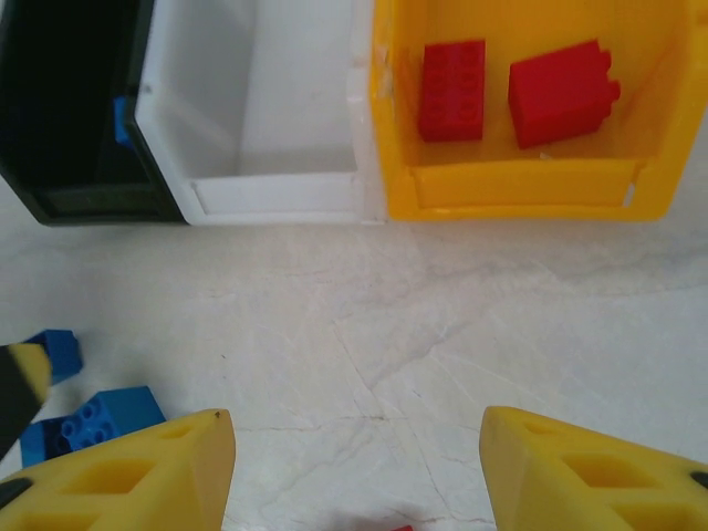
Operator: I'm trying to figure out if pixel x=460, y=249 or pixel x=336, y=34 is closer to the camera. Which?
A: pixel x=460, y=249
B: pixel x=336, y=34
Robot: A
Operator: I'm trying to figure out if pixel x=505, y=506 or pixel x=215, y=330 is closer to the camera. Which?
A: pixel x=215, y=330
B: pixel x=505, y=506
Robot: B
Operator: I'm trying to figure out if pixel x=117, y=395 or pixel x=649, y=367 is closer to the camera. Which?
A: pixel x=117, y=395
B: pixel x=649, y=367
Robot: B
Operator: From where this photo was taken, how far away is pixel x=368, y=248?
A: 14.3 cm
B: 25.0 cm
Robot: B
